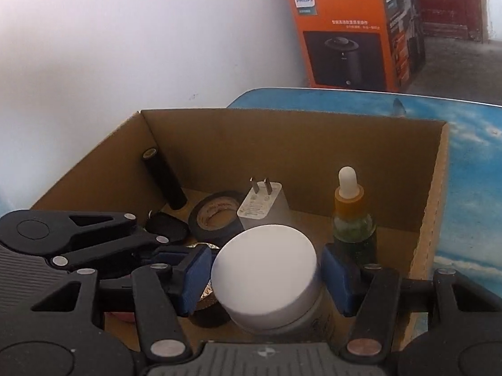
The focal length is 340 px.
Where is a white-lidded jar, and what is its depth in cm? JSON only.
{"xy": [267, 278], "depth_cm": 12.8}
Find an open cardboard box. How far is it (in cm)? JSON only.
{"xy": [295, 130], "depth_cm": 25.5}
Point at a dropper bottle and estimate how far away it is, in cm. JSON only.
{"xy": [352, 215], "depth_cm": 20.8}
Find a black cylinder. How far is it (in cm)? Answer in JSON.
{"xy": [163, 177], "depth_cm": 34.3}
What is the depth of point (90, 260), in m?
0.138
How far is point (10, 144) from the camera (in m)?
0.648
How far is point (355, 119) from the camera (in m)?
0.221
